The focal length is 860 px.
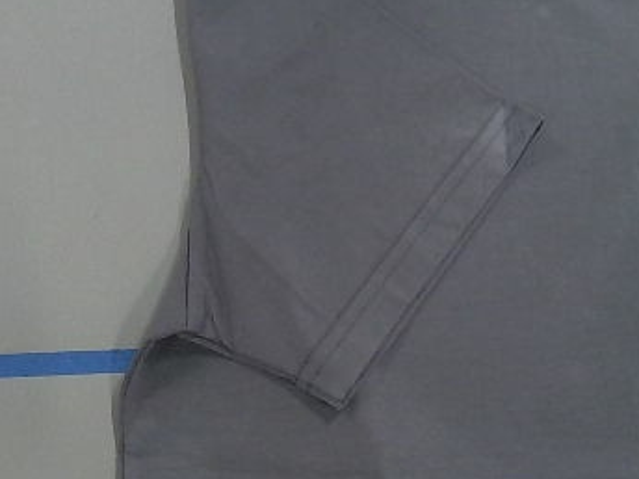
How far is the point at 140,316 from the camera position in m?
0.367

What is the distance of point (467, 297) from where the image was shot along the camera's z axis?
0.391 meters

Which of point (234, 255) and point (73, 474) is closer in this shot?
point (73, 474)

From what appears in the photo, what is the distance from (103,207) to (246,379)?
3.91 inches

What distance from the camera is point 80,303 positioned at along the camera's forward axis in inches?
14.36

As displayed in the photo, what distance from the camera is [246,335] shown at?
0.370 meters

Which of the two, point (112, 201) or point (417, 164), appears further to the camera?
point (417, 164)

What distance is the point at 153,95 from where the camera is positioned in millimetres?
400

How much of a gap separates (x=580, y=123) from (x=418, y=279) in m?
0.114

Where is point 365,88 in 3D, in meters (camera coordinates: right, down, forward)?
(0.021, -0.070, 0.416)

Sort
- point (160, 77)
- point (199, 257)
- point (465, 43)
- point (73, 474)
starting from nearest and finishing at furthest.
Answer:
point (73, 474)
point (199, 257)
point (160, 77)
point (465, 43)

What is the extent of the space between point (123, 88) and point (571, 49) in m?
0.217

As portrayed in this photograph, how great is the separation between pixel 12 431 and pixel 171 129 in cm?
15.1

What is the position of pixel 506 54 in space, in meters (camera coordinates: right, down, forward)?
(0.089, -0.088, 0.434)

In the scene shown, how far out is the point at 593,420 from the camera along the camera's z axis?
381 millimetres

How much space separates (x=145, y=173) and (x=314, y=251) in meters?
0.083

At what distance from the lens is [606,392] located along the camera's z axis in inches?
15.20

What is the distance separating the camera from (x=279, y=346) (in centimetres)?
37.1

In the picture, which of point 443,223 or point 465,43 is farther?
point 465,43

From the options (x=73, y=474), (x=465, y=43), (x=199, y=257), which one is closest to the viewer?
(x=73, y=474)

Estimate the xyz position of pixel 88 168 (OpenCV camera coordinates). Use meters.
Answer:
(-0.103, -0.032, 0.385)

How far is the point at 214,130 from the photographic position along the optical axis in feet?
1.309

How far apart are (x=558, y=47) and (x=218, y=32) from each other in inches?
6.51
